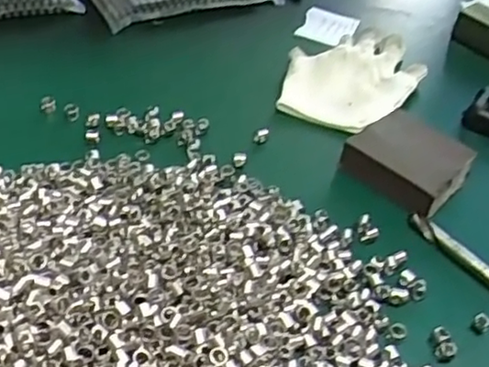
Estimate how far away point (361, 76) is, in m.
0.571
